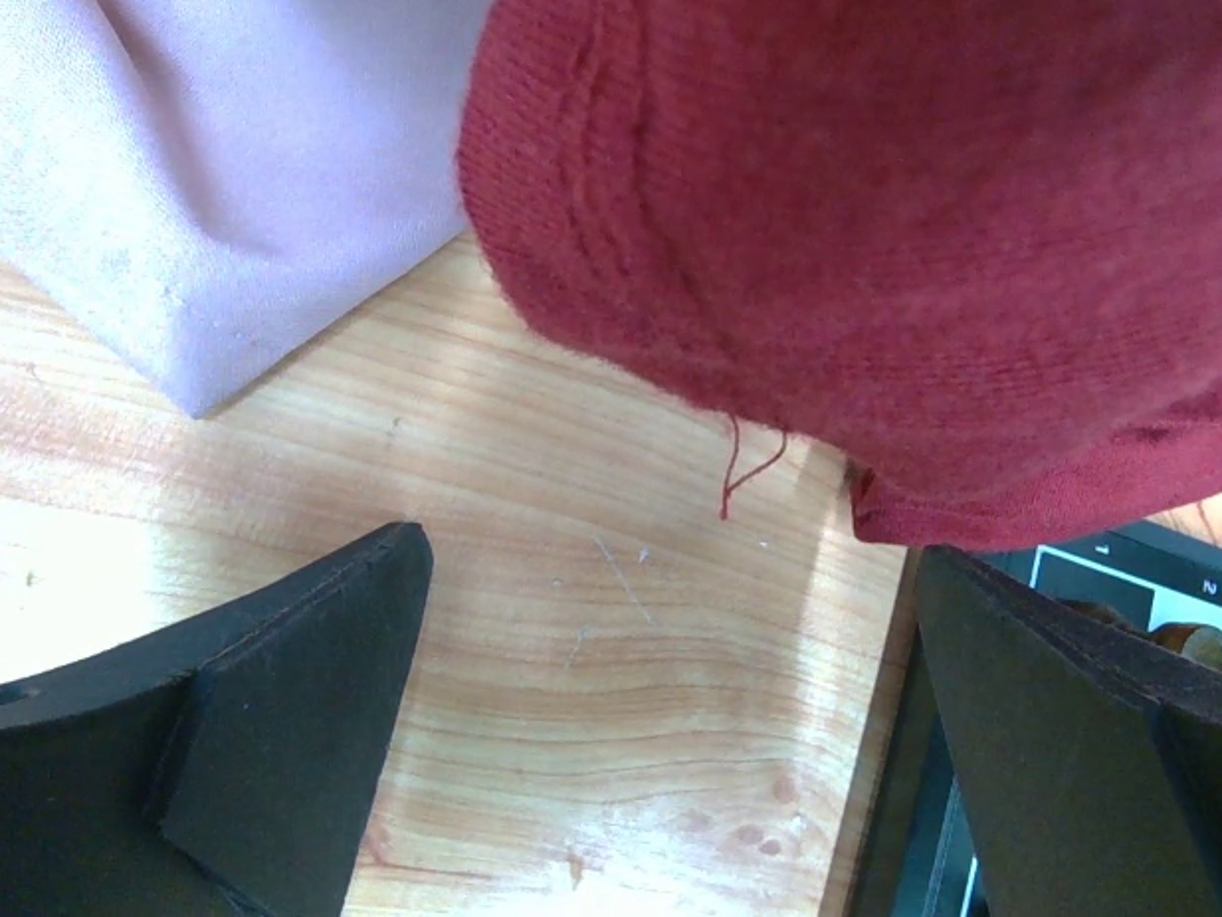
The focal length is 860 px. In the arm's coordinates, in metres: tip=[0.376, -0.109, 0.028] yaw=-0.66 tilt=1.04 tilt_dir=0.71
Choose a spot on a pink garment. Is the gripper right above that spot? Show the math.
Pink garment: pixel (177, 129)
Spot straight below the gripper: (640, 557)
Gap right in the image ≈ -0.081 m
Gap up in the image ≈ 0.062 m
Image right, in the arm's axes = (cos(yaw), sin(yaw)) = (cos(-0.66), sin(-0.66)) = (0.790, -0.613)
Image up, in the arm's axes = (-sin(yaw), cos(yaw)) = (0.613, 0.790)
Move = gap right × image right + gap up × image up = -0.081 × (0.790, -0.613) + 0.062 × (0.613, 0.790) = (-0.026, 0.099) m
Goal = tip + move = (0.376, -0.109) + (-0.026, 0.099) = (0.350, -0.010) m
Distance to move = √((-0.026)² + 0.099²) = 0.102 m
Lined up (within 0.02 m)? 0.102 ≥ 0.02, so no
